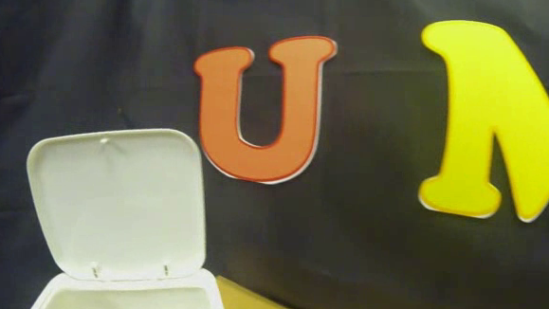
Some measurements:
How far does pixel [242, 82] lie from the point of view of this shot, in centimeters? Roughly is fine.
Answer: 57
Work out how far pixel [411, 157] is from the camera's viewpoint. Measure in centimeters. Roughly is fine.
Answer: 40
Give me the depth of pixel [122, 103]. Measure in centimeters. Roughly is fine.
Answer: 81
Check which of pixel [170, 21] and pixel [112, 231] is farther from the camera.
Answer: pixel [170, 21]
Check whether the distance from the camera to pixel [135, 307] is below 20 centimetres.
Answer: no
